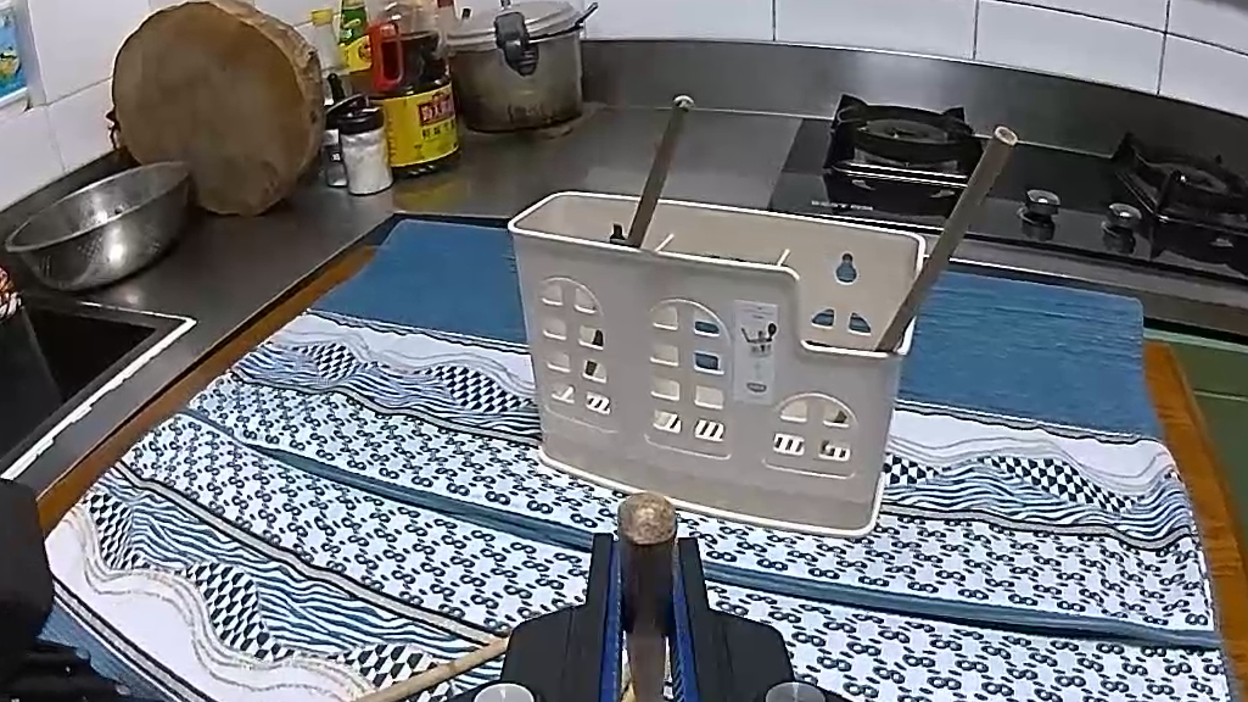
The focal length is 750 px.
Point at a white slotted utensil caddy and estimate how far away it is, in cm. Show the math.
Pixel: (714, 369)
Edge pixels: (527, 332), (898, 386)
Size in the image = sqrt((898 - 527)**2 + (386 - 332)**2) = 375 px
Actual size ~ 18.7 cm
Depth = focal length * actual size / size in the image = 750 * 18.7 / 375 = 37.4 cm
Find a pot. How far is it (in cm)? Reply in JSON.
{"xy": [518, 56], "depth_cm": 92.0}
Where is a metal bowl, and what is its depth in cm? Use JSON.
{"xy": [112, 226], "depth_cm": 71.0}
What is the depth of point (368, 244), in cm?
83.0
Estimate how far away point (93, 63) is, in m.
0.859
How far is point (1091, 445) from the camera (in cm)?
40.7
